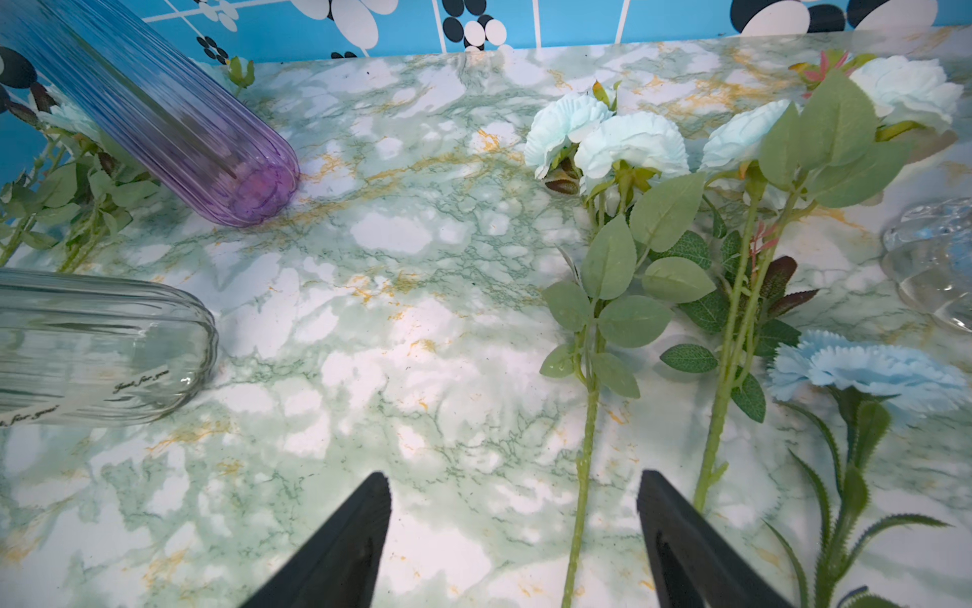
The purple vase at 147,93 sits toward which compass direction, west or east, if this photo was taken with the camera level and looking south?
east
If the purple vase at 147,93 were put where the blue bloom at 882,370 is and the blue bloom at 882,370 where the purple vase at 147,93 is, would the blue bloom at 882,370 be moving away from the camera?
yes
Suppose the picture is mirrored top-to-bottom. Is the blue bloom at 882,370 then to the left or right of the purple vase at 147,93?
right
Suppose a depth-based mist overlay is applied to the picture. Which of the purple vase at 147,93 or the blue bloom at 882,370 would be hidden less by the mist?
the blue bloom
